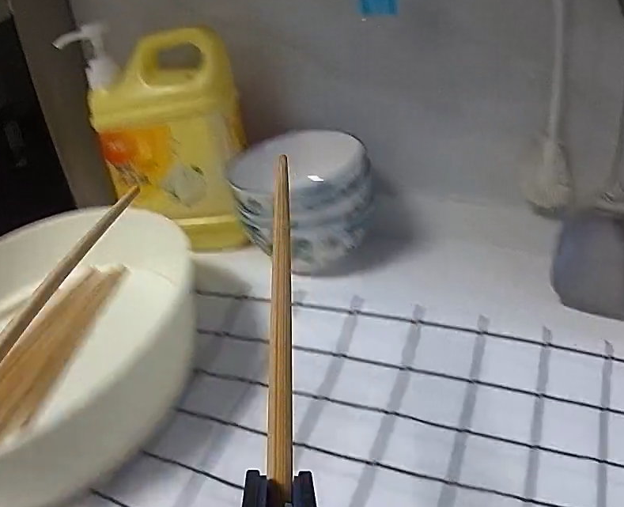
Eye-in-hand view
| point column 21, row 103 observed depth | 44.5 cm |
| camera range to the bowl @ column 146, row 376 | 25.5 cm |
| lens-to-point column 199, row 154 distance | 42.2 cm |
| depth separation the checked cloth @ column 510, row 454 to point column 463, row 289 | 14.5 cm |
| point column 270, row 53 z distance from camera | 43.9 cm |
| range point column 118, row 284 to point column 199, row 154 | 13.5 cm |
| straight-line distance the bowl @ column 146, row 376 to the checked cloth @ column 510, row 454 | 21.9 cm |
